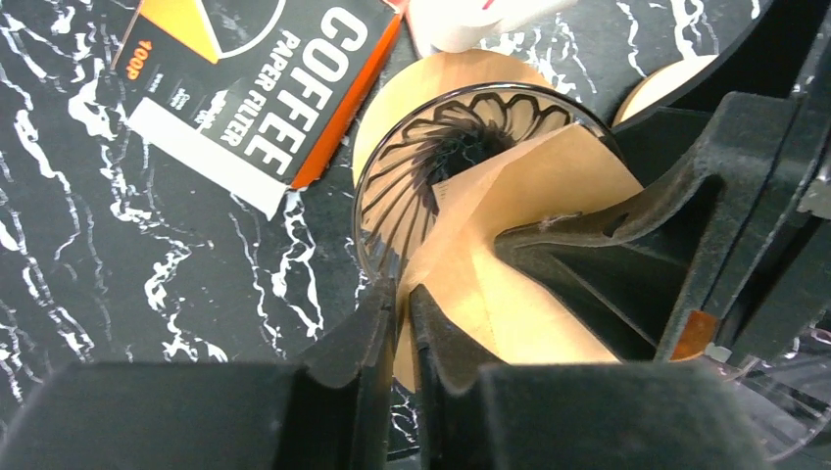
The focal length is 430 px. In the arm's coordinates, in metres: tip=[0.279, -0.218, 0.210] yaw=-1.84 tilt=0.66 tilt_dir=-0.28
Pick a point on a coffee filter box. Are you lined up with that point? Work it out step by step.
Coffee filter box: pixel (255, 88)
Where the gripper would land if lowered straight down: (401, 289)
Error right in the image ~ -0.093 m
Error up in the image ~ 0.083 m
Image right, in the arm's axes = (cos(yaw), sin(yaw)) = (cos(-1.84), sin(-1.84)) = (-0.266, -0.964)
Image up, in the arm's axes = (-sin(yaw), cos(yaw)) = (0.964, -0.266)
Move = error right * image right + error up * image up = -0.093 * (-0.266, -0.964) + 0.083 * (0.964, -0.266) = (0.105, 0.068) m
New position = tip + move = (0.279, -0.218) + (0.105, 0.068) = (0.384, -0.150) m
Length of the move = sqrt(0.105**2 + 0.068**2) = 0.125 m
Lined up (within 0.02 m)? 0.125 >= 0.02, so no
